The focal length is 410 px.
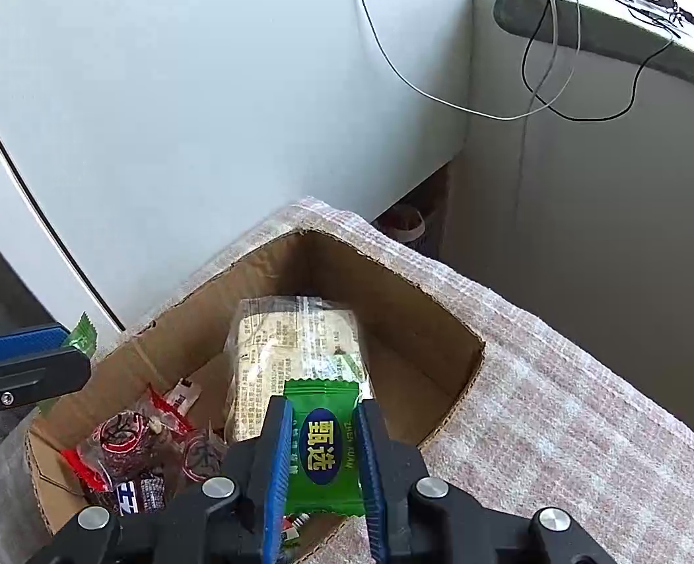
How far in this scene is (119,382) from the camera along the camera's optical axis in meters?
0.24

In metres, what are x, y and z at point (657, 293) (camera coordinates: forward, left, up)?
(0.531, -0.516, -0.009)

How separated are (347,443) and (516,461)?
6.85 inches

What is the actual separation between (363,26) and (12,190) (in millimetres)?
370

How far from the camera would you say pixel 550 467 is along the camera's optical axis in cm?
22.3

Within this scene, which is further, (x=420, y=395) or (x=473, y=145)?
(x=473, y=145)

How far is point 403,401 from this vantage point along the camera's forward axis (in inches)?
10.27

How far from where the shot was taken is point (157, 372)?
26.1 centimetres

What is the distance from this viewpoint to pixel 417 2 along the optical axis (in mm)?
418

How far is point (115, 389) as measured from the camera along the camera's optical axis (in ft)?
0.79

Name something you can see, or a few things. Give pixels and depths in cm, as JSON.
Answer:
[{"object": "bright green candy", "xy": [324, 452], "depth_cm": 11.2}, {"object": "checked tablecloth", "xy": [613, 458], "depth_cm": 21.9}]

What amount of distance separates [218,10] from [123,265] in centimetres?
22.7

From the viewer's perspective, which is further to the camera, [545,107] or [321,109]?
[545,107]

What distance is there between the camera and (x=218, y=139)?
1.075 feet

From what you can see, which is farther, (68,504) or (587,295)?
(587,295)

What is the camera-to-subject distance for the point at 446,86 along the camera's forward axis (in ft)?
1.82

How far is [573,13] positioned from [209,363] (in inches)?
23.96

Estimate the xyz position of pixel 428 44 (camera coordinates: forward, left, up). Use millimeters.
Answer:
(473, -113, 318)
